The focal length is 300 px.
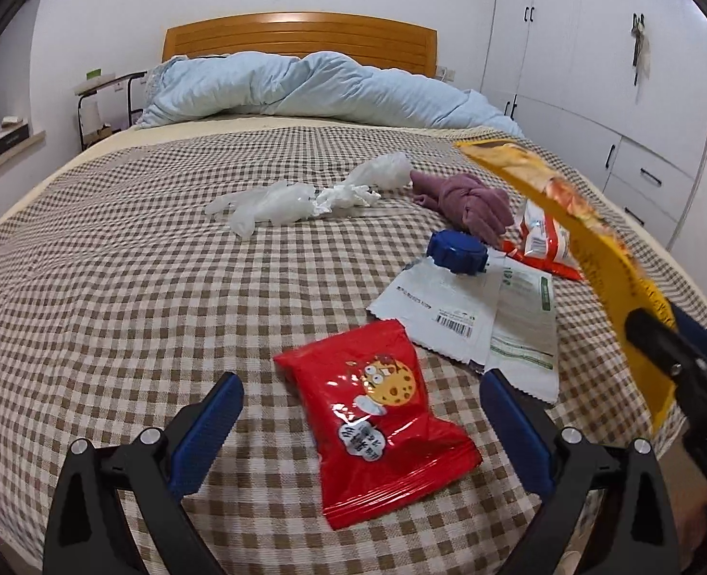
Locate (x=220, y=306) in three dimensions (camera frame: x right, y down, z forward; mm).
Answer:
(-81, 12, 167)

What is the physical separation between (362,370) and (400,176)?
11.03 inches

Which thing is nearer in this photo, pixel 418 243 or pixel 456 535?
pixel 456 535

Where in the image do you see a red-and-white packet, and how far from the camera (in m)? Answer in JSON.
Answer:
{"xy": [546, 242], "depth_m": 0.266}

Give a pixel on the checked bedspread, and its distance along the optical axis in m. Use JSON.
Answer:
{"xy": [123, 280], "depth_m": 0.174}

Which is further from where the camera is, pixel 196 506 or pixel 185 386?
pixel 185 386

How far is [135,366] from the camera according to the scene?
0.424 feet

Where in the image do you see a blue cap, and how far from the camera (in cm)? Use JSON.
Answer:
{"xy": [457, 253], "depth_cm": 22.2}

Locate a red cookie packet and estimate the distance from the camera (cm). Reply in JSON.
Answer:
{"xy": [378, 419], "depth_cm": 10.7}

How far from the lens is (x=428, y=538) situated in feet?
0.279

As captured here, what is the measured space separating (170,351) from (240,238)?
121 millimetres

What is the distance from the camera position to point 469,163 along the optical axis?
20.71 inches

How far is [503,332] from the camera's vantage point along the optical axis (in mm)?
175

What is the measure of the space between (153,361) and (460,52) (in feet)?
7.787

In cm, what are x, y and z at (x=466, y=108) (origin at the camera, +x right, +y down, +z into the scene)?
(35.3, -56.5, 75.9)

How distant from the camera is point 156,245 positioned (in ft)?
0.711

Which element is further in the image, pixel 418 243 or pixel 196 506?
pixel 418 243

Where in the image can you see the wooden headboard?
(296, 40)

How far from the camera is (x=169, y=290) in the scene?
0.172 metres

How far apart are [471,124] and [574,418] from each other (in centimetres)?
87.7

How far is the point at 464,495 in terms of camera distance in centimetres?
10.0

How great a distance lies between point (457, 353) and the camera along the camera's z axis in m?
0.152

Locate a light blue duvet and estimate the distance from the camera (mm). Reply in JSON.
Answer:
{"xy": [316, 88], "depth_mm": 724}
